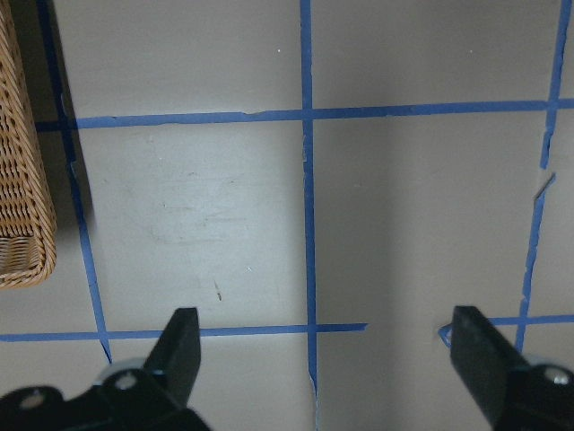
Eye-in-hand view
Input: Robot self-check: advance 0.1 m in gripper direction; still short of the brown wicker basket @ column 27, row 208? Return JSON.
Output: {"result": true}
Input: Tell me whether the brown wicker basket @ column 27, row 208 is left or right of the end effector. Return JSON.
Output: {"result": "left"}
